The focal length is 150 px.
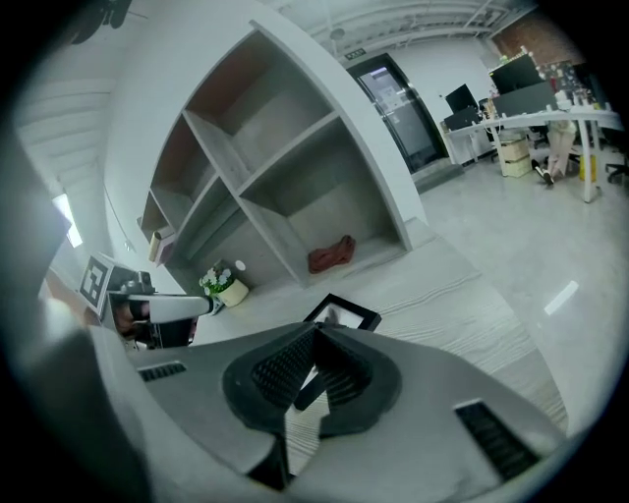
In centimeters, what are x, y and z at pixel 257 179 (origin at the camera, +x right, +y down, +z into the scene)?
(-11.2, -13.6, 26.4)

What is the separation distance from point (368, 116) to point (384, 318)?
16.41 inches

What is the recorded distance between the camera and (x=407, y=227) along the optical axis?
33.4 centimetres

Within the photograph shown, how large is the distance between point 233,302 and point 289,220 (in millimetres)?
417

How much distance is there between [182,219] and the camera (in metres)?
0.42

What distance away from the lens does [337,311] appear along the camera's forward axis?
0.749 feet

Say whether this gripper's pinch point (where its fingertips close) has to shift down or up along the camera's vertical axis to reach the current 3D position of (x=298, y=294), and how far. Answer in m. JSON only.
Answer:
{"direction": "down", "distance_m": 0.064}

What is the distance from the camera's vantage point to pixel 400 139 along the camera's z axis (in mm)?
2114

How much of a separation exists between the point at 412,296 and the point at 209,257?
29.55 inches

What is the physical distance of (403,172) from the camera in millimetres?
310

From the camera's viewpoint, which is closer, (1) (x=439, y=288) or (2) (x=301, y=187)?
(1) (x=439, y=288)

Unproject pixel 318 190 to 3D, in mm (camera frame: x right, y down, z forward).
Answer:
(13, -155, 375)

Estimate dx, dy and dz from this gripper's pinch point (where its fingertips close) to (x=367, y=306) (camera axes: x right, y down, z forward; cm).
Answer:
(9.1, 3.8, 11.1)

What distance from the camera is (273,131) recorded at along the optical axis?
32.0 centimetres

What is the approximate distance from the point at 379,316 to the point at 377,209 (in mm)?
279

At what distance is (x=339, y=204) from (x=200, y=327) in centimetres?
81.9

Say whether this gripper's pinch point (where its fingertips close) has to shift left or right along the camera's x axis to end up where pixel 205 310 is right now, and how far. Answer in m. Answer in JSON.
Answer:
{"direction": "left", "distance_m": 0.124}

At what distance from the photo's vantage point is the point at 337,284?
31.0cm

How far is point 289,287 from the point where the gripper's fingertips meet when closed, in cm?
33.6

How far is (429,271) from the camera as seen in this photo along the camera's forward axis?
0.636 feet

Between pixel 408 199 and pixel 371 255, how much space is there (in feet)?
0.61

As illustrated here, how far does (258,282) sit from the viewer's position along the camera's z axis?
0.60 meters

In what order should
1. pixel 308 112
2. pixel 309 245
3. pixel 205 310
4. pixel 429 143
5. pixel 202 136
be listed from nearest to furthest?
pixel 205 310
pixel 202 136
pixel 308 112
pixel 309 245
pixel 429 143

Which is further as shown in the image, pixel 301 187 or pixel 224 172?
pixel 301 187

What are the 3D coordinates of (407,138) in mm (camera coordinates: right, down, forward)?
(1711, -2028, 2061)

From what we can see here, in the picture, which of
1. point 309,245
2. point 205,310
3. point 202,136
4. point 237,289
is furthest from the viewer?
point 237,289

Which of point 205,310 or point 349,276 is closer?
point 205,310
